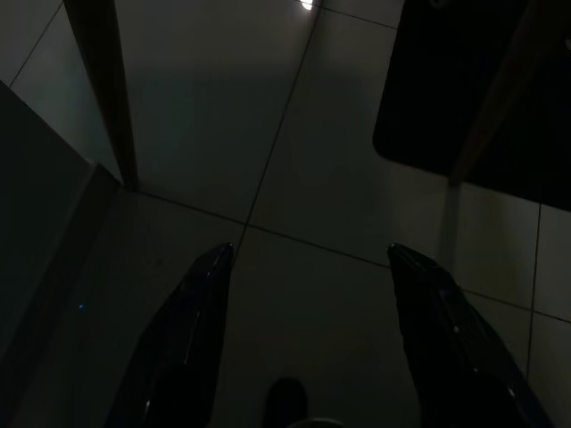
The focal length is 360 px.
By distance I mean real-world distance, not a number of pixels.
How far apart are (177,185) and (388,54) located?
608 millimetres

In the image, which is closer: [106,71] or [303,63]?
[106,71]

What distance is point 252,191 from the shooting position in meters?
0.781

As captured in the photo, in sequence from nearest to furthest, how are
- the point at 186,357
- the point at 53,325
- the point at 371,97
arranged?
the point at 186,357 → the point at 53,325 → the point at 371,97

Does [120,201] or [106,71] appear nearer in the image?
[106,71]

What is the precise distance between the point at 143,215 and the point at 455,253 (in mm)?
669

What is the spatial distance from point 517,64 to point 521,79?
0.083 feet

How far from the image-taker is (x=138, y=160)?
31.16 inches

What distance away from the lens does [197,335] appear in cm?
7.2

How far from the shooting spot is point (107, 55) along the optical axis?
0.428 meters

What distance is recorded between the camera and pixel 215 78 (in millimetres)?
861

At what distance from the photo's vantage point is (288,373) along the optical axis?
654mm

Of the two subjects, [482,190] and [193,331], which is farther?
[482,190]

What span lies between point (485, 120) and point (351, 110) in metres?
0.327

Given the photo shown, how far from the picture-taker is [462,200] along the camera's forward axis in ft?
2.613

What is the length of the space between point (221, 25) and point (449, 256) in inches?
30.57

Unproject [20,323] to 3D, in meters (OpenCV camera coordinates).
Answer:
(-0.455, 0.189, 0.611)

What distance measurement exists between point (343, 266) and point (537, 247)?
0.430 m

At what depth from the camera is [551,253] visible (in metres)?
0.765

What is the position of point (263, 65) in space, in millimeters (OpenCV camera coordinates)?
(-52, -363, 877)

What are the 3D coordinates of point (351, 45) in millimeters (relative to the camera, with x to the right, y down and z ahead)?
(169, -423, 898)

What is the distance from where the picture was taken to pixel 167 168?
0.788 m

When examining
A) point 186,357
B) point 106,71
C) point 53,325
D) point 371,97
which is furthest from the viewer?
point 371,97
